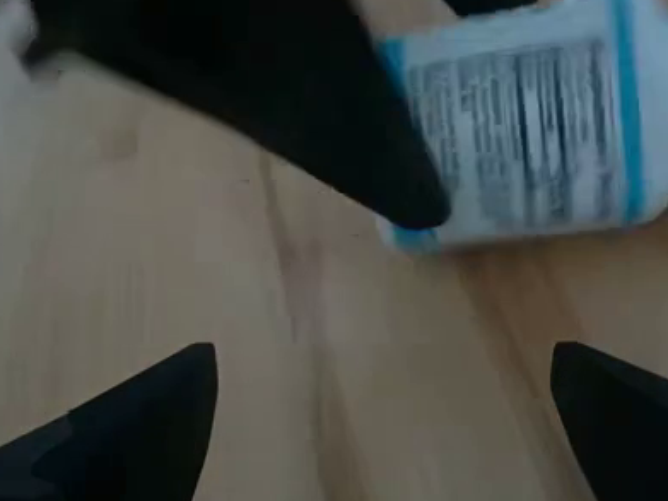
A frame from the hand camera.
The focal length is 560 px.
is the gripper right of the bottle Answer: No.
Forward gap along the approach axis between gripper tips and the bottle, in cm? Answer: The axial distance from the jaws to the bottle is 2.2 centimeters.
